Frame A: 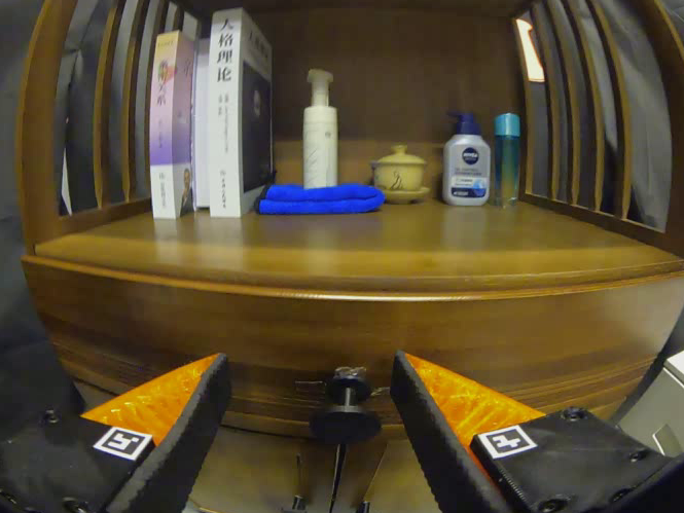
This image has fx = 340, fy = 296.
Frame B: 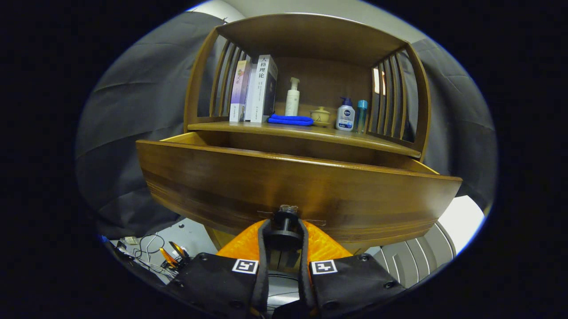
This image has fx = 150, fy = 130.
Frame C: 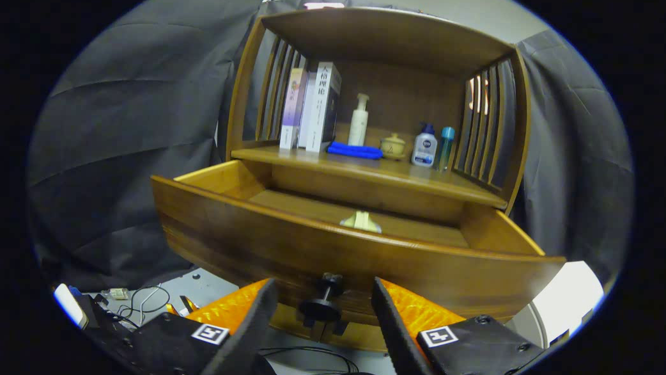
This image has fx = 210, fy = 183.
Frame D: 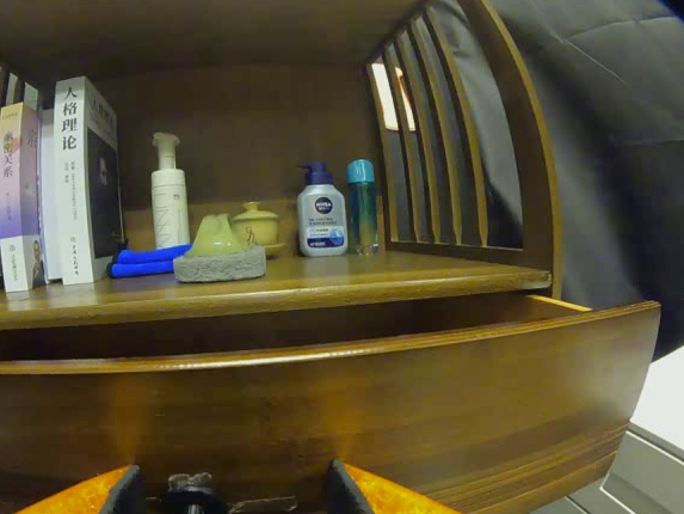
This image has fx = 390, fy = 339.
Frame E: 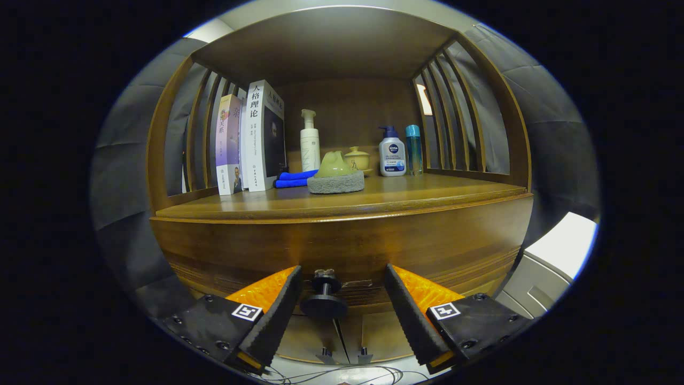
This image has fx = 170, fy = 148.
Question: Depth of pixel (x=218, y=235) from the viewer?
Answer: 128 mm

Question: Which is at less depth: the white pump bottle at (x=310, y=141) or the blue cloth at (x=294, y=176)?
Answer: the blue cloth

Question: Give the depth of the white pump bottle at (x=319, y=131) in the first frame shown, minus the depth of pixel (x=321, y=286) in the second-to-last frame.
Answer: 131 mm

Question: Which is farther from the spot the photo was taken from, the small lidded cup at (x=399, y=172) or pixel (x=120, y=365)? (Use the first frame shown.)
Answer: the small lidded cup at (x=399, y=172)

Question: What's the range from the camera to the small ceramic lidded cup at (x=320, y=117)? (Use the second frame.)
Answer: 460 mm

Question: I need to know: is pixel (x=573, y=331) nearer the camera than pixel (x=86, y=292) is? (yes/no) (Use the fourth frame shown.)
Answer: yes

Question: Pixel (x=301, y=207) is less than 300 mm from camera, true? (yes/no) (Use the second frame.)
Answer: yes

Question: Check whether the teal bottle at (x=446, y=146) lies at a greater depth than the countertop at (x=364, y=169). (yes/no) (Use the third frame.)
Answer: yes

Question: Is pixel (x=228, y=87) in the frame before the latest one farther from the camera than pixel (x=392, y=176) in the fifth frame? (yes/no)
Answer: yes

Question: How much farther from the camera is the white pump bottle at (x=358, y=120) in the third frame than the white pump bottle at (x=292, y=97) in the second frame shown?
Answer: 98 mm

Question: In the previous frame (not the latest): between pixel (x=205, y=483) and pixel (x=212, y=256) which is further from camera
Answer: pixel (x=212, y=256)

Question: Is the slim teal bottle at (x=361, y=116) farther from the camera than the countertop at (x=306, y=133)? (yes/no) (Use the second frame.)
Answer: yes

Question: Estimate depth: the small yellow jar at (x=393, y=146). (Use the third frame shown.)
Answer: 541 mm

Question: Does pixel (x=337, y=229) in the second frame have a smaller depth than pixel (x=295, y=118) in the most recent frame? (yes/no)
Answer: yes

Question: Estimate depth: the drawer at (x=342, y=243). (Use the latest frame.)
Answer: 133 mm

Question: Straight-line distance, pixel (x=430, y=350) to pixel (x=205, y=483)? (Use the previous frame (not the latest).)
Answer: 102 mm

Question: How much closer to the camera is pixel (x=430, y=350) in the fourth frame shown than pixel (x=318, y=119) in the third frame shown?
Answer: 329 mm

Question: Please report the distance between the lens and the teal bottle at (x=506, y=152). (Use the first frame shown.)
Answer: 390 mm

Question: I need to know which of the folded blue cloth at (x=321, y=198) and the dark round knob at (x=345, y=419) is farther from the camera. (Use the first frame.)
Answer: the folded blue cloth

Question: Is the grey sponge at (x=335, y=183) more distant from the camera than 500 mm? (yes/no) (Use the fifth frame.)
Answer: no

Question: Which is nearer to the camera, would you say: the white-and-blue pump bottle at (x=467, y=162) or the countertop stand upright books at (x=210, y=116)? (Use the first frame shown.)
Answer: the countertop stand upright books

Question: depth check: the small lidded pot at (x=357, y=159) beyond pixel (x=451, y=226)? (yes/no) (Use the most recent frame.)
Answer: yes

